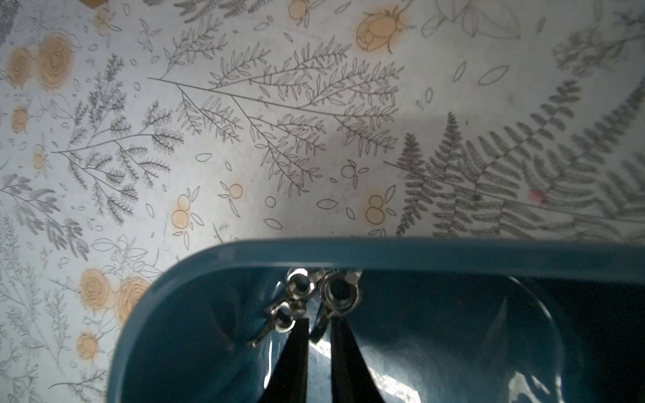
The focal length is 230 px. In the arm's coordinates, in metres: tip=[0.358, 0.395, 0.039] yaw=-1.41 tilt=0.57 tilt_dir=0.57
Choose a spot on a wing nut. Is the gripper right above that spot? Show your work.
Wing nut: at (336, 293)
Spot straight below the gripper: (320, 330)
Offset right in the picture ≈ 0.005 m
Offset up in the picture ≈ 0.010 m
Picture right, in the arm's axes = (cos(yaw), sin(yaw)) = (cos(-1.41), sin(-1.41)) = (0.160, -0.987)
Picture up, in the arm's axes = (-sin(yaw), cos(yaw)) = (0.987, 0.160)
Move = offset right × picture right + offset up × picture up = 0.005 × (0.160, -0.987) + 0.010 × (0.987, 0.160) = (0.011, -0.003) m
Target = tip + move = (0.358, 0.395) + (0.011, -0.003) = (0.369, 0.392) m
Length of the move = √(0.011² + (-0.003)²) = 0.011 m
Lined up (within 0.02 m)? 0.011 < 0.02, so yes
